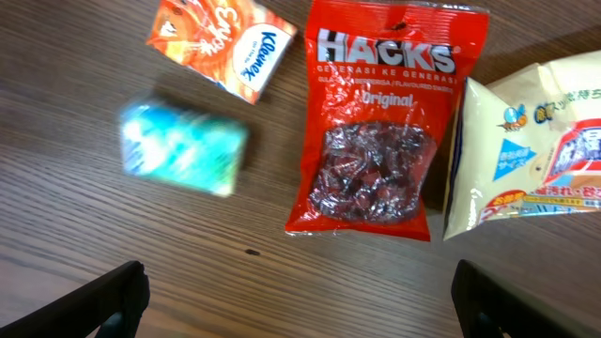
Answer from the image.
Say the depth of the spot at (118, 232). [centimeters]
I'd say 25.9 cm.
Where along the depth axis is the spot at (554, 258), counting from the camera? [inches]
Depth: 11.5 in.
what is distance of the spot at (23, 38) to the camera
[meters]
0.191 m or so.
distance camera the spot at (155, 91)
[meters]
About 0.208 m.
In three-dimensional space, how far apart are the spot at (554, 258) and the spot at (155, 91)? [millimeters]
My estimate is 382 mm.
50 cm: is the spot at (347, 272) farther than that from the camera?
No
